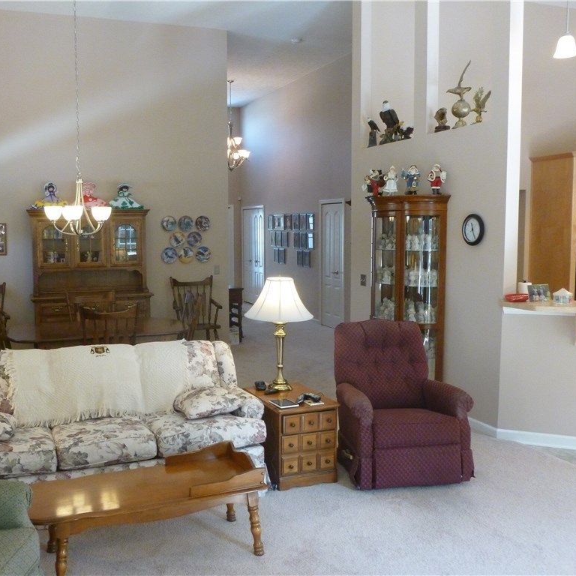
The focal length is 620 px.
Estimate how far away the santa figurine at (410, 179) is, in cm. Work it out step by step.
Opposite edges: (410, 166), (415, 194)
True size ≈ 25.7 cm
Size in pixels = √((415 - 410)² + (194 - 166)²) = 28 px
Distance = focal length × true size / size in pixels = 620 × 25.7 / 28 = 569.1 cm
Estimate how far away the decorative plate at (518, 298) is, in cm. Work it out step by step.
Opposite edges: (504, 298), (529, 298)
True size ≈ 19.0 cm
Size in pixels = 529 - 504 = 25 px
Distance = focal length × true size / size in pixels = 620 × 19.0 / 25 = 471.2 cm
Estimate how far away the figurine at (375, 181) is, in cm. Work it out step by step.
Opposite edges: (375, 169), (375, 196)
True size ≈ 24.1 cm
Size in pixels = 196 - 169 = 27 px
Distance = focal length × true size / size in pixels = 620 × 24.1 / 27 = 553.4 cm
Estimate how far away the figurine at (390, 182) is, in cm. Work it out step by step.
Opposite edges: (391, 166), (390, 194)
True size ≈ 27.1 cm
Size in pixels = √((391 - 390)² + (194 - 166)²) = 28 px
Distance = focal length × true size / size in pixels = 620 × 27.1 / 28 = 600.1 cm
